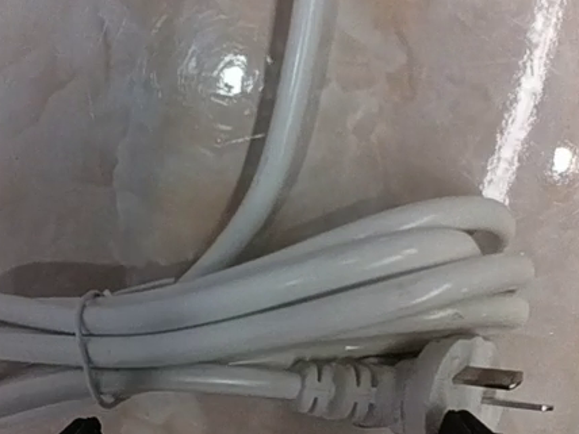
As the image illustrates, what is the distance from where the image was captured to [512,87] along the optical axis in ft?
0.345

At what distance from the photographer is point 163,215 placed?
0.124 meters

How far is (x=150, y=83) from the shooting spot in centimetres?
11.5

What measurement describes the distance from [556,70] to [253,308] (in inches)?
3.64

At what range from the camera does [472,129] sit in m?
0.109

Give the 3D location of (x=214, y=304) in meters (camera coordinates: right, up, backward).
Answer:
(-0.016, -0.019, -0.100)

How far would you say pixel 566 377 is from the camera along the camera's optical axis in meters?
0.125

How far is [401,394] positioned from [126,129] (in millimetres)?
95

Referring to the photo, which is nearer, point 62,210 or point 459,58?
point 459,58

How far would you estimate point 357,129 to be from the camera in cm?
11.2

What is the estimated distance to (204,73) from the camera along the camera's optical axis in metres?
0.113

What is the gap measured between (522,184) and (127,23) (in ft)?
0.356

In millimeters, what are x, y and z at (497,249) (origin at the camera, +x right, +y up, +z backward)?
(51, -8, -110)

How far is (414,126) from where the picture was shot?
11.1cm

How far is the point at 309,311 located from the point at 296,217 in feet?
0.099

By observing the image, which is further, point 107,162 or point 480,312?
point 107,162

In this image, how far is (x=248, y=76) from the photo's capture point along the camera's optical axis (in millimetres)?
112

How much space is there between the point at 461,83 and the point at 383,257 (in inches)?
1.86

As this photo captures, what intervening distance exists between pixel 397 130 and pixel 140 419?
0.121 m

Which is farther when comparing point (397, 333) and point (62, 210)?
point (62, 210)

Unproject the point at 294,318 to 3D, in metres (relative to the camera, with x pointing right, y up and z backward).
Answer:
(0.001, -0.021, -0.097)
